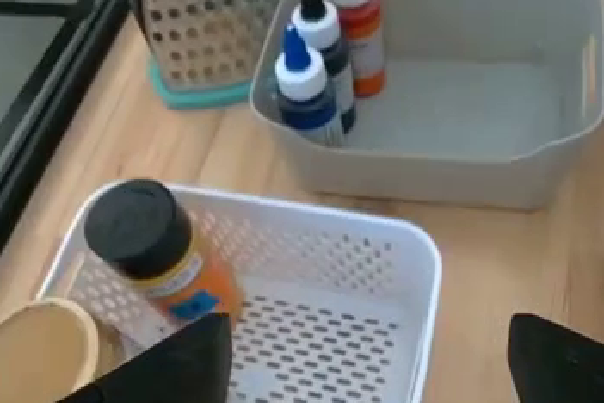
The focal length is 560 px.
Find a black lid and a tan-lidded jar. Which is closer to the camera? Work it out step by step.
Black lid: pixel (136, 221), depth ≈ 25.8 cm
Tan-lidded jar: pixel (49, 350), depth ≈ 23.1 cm
Depths: 23.1 < 25.8
Closer to the camera: tan-lidded jar
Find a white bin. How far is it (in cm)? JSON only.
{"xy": [480, 119], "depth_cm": 39.1}
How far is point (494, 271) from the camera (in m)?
0.338
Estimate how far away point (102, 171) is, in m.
0.426
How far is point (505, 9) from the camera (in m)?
0.372
